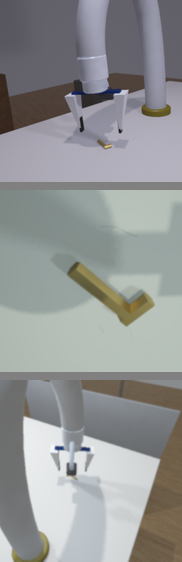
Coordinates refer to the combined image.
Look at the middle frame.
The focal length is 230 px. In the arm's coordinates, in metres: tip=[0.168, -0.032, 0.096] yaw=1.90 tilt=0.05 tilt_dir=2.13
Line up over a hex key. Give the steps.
Hex key: pixel (109, 295)
Spot straight below the gripper: (102, 301)
Gap right in the image ≈ 0.004 m
Gap up in the image ≈ 0.003 m
Image right, in the arm's axes = (cos(yaw), sin(yaw)) = (cos(1.90), sin(1.90)) = (-0.323, 0.946)
Image up, in the arm's axes = (-sin(yaw), cos(yaw)) = (-0.946, -0.323)
Move = gap right × image right + gap up × image up = 0.004 × (-0.323, 0.946) + 0.003 × (-0.946, -0.323) = (-0.004, 0.003) m
Goal = tip + move = (0.168, -0.032) + (-0.004, 0.003) = (0.164, -0.029) m
Length of the move = √((-0.004)² + 0.003²) = 0.005 m
Lined up before moving (within 0.02 m)? 0.005 < 0.02, so yes
